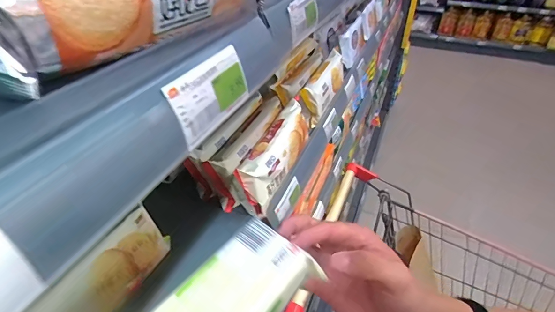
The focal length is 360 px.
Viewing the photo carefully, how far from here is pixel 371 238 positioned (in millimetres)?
317

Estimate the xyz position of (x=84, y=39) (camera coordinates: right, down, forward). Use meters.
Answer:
(-0.095, -0.057, 0.174)

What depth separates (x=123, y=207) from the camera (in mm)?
217

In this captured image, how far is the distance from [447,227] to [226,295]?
0.867 meters

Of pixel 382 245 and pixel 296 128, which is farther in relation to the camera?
pixel 296 128

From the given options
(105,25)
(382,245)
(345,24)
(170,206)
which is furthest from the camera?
(345,24)

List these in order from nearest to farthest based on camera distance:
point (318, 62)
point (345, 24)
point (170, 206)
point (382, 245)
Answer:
point (382, 245), point (170, 206), point (318, 62), point (345, 24)

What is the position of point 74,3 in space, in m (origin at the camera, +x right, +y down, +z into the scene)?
(-0.095, -0.071, 0.166)

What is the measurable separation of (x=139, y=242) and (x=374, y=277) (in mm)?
239

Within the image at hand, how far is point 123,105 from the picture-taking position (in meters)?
0.219

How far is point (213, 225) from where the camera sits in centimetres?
45.2

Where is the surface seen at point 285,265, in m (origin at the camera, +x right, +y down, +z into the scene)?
(0.006, 0.082, 0.266)

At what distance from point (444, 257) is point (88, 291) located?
953 millimetres

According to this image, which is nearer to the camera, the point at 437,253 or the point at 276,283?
the point at 276,283

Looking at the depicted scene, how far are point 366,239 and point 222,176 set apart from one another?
20.9cm

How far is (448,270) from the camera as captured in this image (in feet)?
3.335

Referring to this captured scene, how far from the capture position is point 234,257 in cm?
26.1

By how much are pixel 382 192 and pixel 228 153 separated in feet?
2.059

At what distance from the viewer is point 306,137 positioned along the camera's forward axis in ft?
1.914

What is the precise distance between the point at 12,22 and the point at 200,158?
323mm

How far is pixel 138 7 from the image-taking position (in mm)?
196

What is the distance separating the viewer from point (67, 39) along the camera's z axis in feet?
0.548

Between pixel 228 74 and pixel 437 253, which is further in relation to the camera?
pixel 437 253
